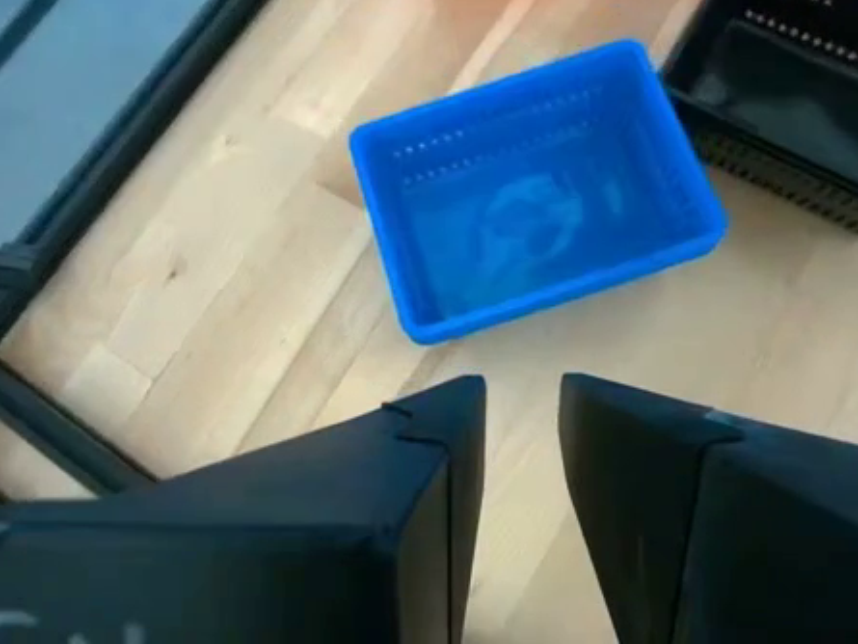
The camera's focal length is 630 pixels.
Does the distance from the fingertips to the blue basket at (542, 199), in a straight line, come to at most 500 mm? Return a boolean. true
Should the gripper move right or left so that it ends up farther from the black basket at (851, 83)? left
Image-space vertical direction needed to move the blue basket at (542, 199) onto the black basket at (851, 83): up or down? up
